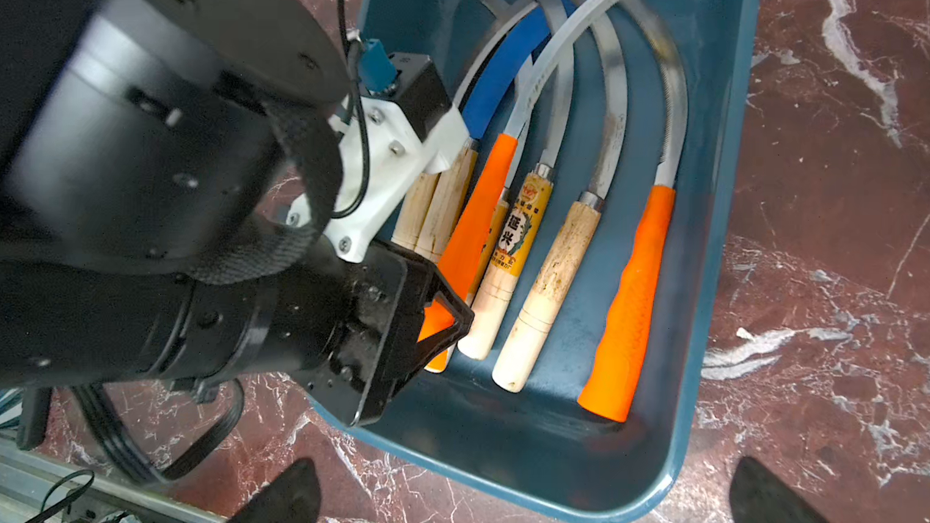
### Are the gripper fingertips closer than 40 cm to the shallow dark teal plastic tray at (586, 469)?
Yes.

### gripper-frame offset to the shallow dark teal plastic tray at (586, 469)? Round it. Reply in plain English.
It's 4 cm right, 14 cm down and 10 cm forward in the gripper's frame.

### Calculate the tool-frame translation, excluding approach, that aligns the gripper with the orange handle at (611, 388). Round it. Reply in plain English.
Aligning the claw with the orange handle at (611, 388) in the end effector's frame takes 6 cm right and 11 cm down.

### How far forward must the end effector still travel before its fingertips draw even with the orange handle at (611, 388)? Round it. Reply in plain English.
Still 14 cm.

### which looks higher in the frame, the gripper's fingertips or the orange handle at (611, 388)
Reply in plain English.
In the frame, the orange handle at (611, 388) appears higher than the gripper's fingertips.

